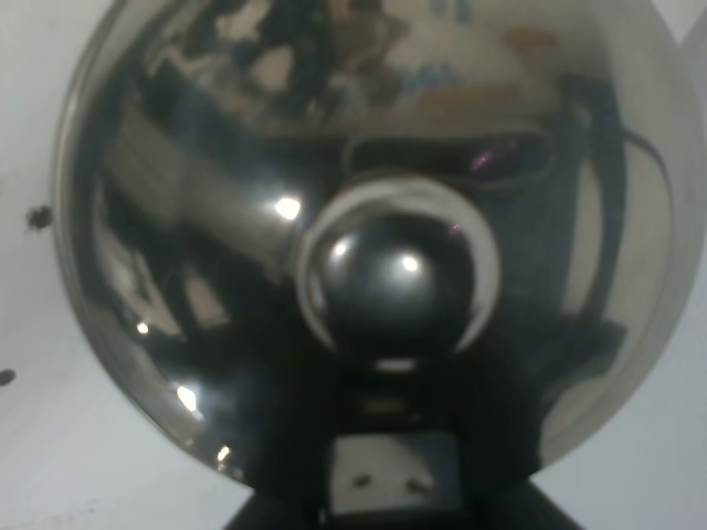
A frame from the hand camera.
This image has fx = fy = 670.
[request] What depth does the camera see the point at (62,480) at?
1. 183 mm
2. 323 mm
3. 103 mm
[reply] 2
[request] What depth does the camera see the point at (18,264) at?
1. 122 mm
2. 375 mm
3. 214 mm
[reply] 3
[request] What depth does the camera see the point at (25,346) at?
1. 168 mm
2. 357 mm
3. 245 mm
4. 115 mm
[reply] 3
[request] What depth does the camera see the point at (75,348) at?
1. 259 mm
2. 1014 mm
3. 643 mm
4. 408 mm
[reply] 1
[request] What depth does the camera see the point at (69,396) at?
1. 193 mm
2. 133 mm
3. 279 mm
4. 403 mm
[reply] 3
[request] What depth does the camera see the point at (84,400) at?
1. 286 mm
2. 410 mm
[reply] 1
